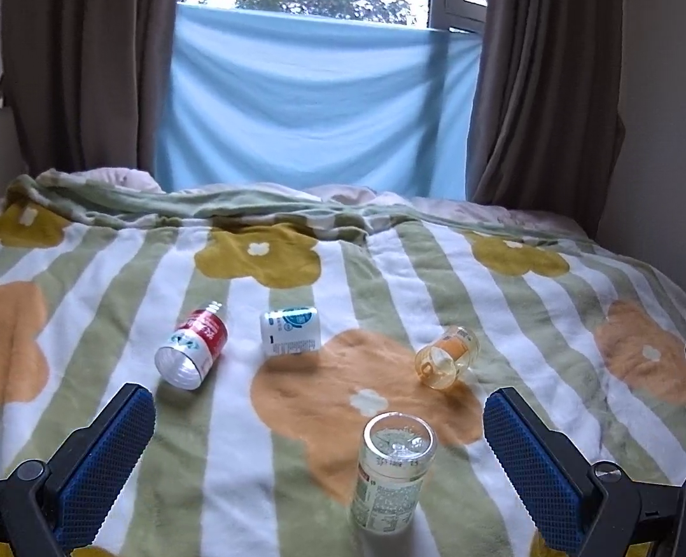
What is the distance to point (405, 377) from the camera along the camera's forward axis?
0.525 meters

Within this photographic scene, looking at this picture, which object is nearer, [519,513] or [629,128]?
[519,513]

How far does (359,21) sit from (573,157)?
93.7 cm

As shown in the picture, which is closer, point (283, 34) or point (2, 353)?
point (2, 353)

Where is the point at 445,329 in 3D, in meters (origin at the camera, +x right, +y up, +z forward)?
(0.168, -0.082, 0.626)

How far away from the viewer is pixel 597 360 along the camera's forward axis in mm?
566

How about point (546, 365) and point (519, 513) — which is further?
point (546, 365)

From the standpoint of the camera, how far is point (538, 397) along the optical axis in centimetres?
49.7

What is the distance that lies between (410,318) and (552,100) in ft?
3.640

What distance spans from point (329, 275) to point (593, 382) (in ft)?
1.662

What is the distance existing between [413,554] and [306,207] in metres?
0.751

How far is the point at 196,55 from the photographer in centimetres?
106.3

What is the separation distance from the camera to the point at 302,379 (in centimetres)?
50.8

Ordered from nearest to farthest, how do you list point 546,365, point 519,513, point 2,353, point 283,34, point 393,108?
point 519,513 → point 2,353 → point 546,365 → point 283,34 → point 393,108

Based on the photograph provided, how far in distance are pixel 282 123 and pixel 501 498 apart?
1207mm

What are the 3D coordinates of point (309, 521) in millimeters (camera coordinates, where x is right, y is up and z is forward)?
(-29, -233, 326)

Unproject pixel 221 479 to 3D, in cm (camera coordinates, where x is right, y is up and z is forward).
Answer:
(-12.3, -20.6, 35.2)

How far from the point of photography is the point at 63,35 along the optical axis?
0.803m

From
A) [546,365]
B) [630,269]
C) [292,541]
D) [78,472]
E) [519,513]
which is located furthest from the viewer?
[630,269]

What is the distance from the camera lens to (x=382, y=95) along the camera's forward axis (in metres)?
1.255

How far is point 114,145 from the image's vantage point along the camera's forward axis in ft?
3.183

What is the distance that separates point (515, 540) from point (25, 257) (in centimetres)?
89.2

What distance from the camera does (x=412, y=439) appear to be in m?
0.310
